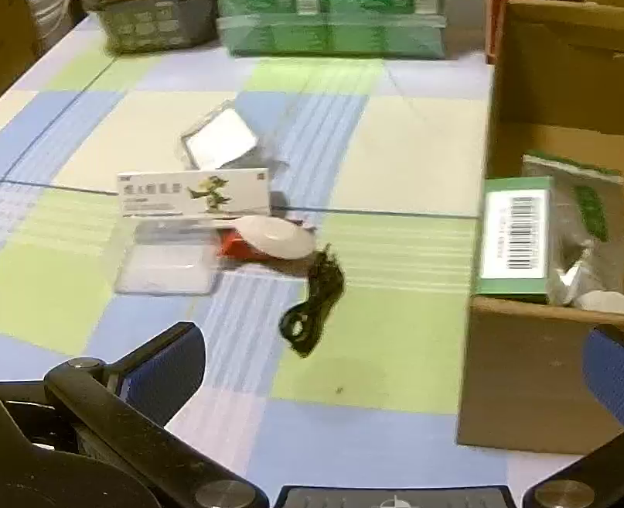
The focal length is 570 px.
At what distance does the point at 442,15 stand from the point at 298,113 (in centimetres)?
19.1

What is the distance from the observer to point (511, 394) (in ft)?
0.855

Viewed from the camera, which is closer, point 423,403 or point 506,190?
point 506,190

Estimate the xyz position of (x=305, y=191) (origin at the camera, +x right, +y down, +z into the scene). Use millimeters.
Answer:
(-6, -52, 489)

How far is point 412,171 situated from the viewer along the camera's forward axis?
0.492 metres

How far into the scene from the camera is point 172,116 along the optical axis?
59.7 centimetres

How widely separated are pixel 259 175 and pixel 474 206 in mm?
174

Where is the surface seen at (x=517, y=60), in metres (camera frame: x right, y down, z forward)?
(0.180, -0.169, 0.467)

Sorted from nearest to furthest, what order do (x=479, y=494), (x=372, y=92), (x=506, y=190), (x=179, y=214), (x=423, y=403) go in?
(x=479, y=494)
(x=506, y=190)
(x=423, y=403)
(x=179, y=214)
(x=372, y=92)

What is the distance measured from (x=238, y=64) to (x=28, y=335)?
1.318 feet

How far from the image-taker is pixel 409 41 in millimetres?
601

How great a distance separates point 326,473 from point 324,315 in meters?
0.116

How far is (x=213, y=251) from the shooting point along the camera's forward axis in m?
0.447

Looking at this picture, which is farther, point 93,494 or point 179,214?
point 179,214

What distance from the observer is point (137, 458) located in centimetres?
7.0

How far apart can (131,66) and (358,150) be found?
35.3 cm

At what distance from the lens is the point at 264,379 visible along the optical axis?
0.368 metres

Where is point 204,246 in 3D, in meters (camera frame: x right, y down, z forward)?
(-0.085, -0.005, 0.451)

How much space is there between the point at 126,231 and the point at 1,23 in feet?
3.783

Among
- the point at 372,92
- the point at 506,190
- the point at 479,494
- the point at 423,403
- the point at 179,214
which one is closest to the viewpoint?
the point at 479,494

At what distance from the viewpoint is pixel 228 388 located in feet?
1.202

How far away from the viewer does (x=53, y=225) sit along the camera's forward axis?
0.499 m
